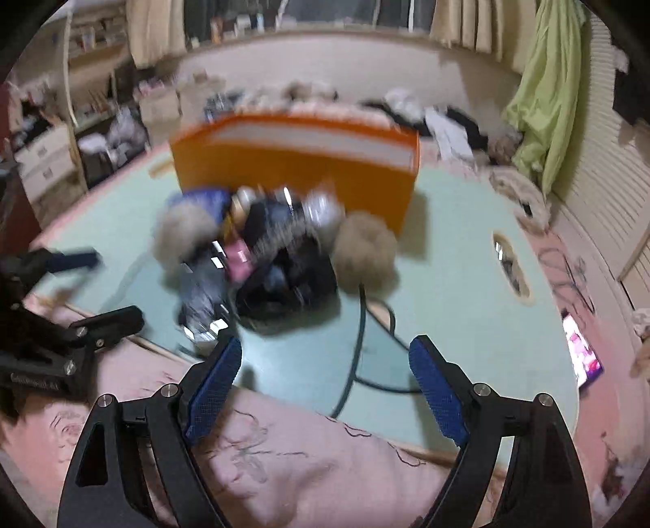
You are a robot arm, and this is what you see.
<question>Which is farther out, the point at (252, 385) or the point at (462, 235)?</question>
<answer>The point at (462, 235).</answer>
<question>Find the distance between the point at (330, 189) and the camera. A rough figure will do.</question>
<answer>18 cm.</answer>
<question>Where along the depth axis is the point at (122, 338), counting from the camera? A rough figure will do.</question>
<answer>11 cm.</answer>
